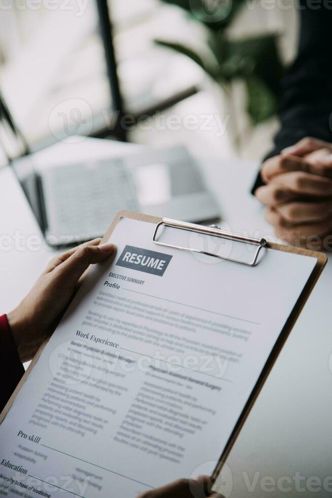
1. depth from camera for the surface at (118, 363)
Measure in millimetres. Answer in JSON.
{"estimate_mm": 743}
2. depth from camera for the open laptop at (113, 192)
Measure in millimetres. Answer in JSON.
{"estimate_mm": 1076}
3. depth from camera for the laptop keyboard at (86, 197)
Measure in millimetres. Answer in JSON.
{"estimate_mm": 1072}
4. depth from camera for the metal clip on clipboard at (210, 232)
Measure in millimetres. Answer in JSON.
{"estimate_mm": 779}
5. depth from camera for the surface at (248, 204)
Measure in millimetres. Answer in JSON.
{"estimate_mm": 1061}
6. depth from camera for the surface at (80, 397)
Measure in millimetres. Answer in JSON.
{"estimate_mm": 738}
